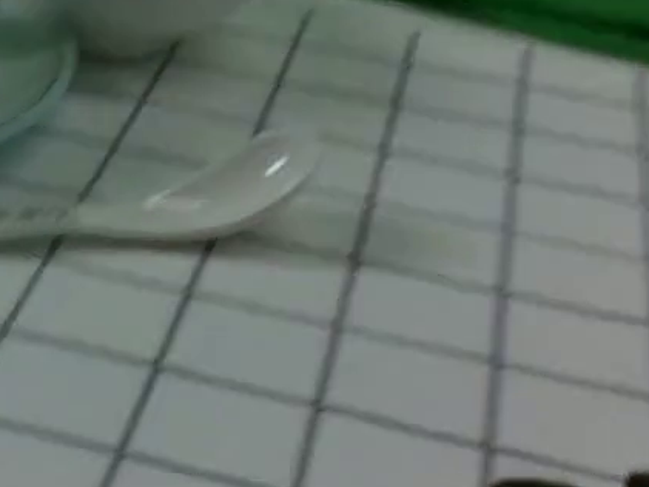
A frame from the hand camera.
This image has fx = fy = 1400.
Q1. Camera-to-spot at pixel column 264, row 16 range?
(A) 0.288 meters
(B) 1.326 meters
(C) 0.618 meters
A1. (C)

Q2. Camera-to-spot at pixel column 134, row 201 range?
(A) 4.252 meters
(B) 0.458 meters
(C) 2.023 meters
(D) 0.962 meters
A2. (B)

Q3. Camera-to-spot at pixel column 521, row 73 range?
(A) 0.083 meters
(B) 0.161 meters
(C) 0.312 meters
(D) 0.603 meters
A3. (D)

